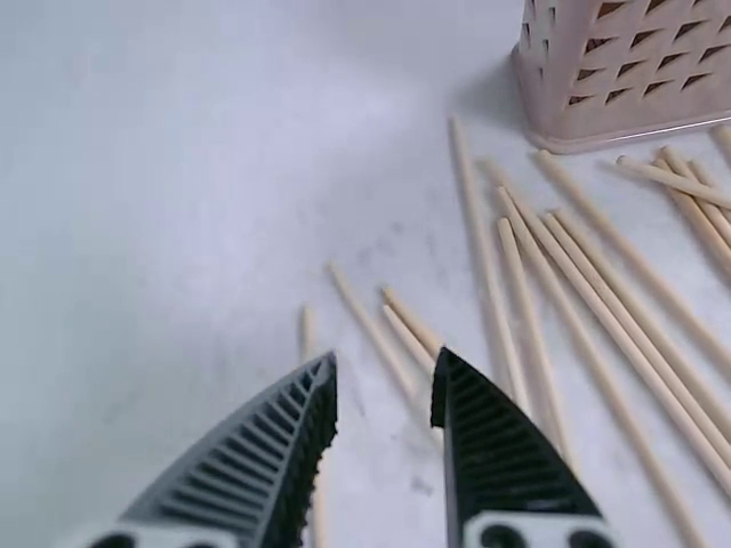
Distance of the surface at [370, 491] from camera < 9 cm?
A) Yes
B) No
B
